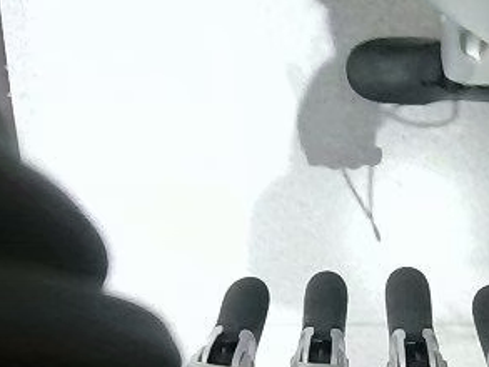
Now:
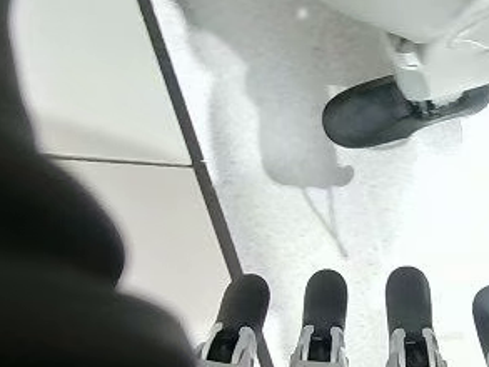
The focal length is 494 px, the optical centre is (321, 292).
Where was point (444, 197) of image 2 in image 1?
[212, 168]
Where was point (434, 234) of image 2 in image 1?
[197, 201]
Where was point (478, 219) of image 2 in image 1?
[238, 198]
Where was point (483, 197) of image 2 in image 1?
[247, 178]
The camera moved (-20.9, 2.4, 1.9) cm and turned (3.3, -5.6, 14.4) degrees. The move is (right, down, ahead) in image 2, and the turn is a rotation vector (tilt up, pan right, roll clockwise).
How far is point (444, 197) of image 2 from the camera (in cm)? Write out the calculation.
In image 1: (212, 168)
Lens distortion: small
Without the rotation = (212, 168) rotated by (-3.3, 5.6, -14.4) degrees = (239, 224)
Shift in x = 239 - 444 = -205 px
Pixels from centre = 239 - 321 = -82 px
Depth = (focal length * move right - pixels from centre * move ahead) / shift = (494 * (-20.9) - (-82) * 1.9) / (-205) = (-10324.6 - (-155.8)) / (-205) = -10168.8 / (-205) = 49.6 cm
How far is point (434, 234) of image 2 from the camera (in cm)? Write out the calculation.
In image 1: (197, 201)
Lens distortion: small
Without the rotation = (197, 201) rotated by (-3.3, 5.6, -14.4) degrees = (233, 258)
Shift in x = 233 - 434 = -201 px
Pixels from centre = 233 - 321 = -88 px
Depth = (focal length * move right - pixels from centre * move ahead) / shift = (494 * (-20.9) - (-88) * 1.9) / (-201) = (-10324.6 - (-167.2)) / (-201) = -10157.4 / (-201) = 50.5 cm
